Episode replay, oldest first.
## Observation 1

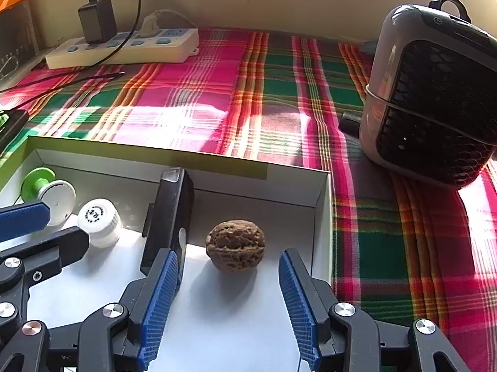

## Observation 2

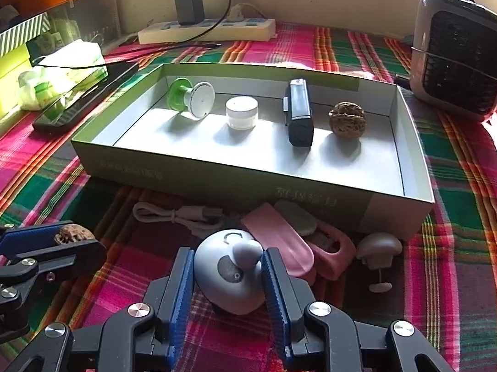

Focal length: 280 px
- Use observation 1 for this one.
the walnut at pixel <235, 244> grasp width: 1.2 inches
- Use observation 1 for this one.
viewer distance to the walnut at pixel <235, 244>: 5.5 inches
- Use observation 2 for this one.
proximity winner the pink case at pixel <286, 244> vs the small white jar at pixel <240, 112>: The pink case
